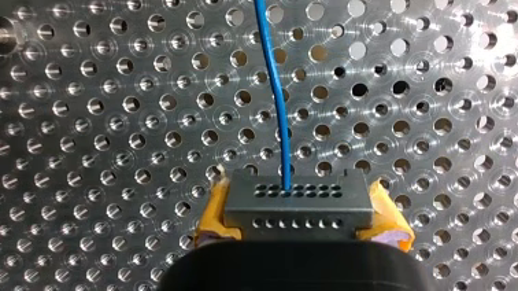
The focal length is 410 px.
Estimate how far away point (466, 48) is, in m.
0.198
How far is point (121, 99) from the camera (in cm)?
21.9
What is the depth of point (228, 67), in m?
0.210
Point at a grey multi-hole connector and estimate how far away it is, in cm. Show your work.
Location: (319, 212)
Edges: (225, 205), (370, 205)
Apparent size = 370 - 225 = 145 px
True size ≈ 4.2 cm
Depth = focal length · true size / apparent size = 410 · 4.2 / 145 = 11.9 cm
